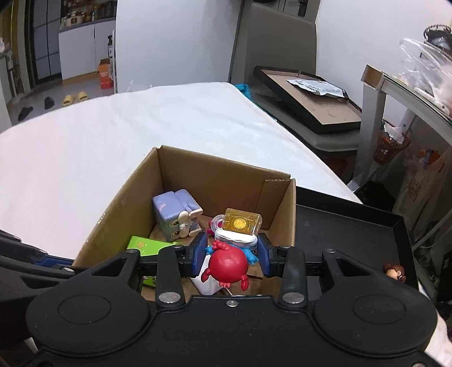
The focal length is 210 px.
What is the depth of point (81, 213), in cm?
24.3
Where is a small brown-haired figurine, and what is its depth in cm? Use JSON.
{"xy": [396, 272], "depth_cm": 20.8}
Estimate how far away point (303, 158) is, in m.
0.401
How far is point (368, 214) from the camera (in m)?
0.293
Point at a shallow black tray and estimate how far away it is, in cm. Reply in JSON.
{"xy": [372, 236], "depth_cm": 28.4}
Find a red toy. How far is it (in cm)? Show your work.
Location: (228, 264)
Edge pixels: (209, 260), (246, 273)
Apparent size = √((246 - 209)² + (273 - 260)²) = 39 px
True size ≈ 2.3 cm
Depth = focal length × true size / apparent size = 210 × 2.3 / 39 = 12.4 cm
